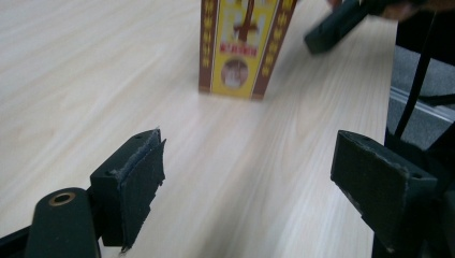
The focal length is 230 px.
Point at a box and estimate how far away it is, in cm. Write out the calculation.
Position in the image: (244, 24)
Edge pixels: (200, 47), (278, 49)
Size in the image = √((278 - 200)² + (49 - 47)²) = 78 px
Actual size ≈ 5.9 cm
Depth = focal length · actual size / size in the image = 230 · 5.9 / 78 = 17.4 cm
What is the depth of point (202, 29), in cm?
16.7
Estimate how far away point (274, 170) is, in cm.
17.7
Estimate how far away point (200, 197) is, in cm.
16.0
